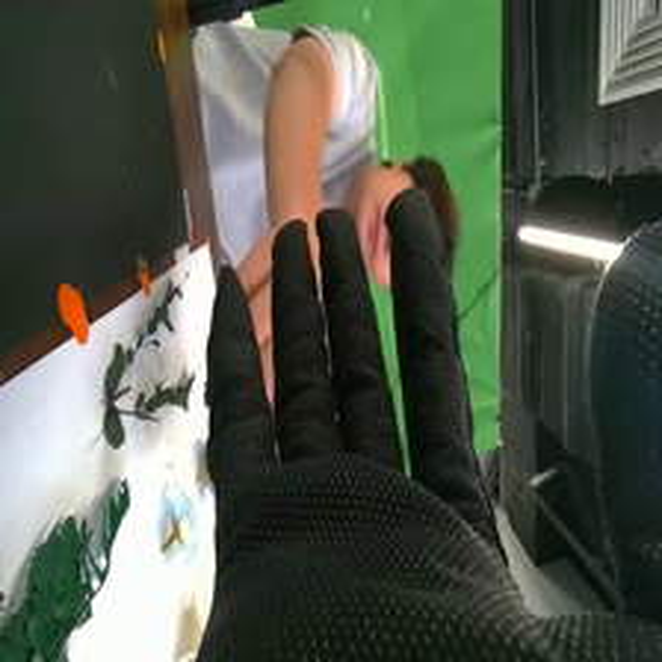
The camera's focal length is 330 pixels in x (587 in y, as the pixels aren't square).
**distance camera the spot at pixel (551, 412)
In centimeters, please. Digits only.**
208.5

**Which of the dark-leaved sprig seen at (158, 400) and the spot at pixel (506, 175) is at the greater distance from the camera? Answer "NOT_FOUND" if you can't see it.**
spot at pixel (506, 175)

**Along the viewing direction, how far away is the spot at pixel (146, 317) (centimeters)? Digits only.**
25.7

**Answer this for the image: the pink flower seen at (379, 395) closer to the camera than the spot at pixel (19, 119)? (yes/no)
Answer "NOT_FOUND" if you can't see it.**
NOT_FOUND

